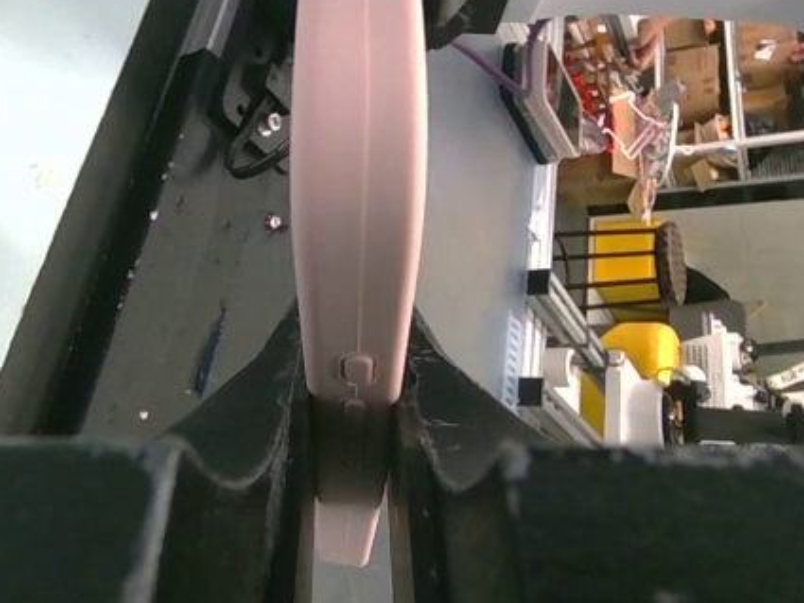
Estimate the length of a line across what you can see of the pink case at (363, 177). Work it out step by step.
Real size ≈ 1.2 cm
Edges: (290, 175), (424, 180)
Size in the image = √((424 - 290)² + (180 - 175)²) = 134 px
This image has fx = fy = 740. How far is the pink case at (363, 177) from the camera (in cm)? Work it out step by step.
Distance = focal length × real size / size in the image = 740 × 1.2 / 134 = 6.6 cm
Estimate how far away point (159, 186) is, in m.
0.35
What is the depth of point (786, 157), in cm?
397.2
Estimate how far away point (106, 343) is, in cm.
31.6
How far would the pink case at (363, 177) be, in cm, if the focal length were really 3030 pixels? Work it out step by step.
Distance = focal length × real size / size in the image = 3030 × 1.2 / 134 = 27.1 cm
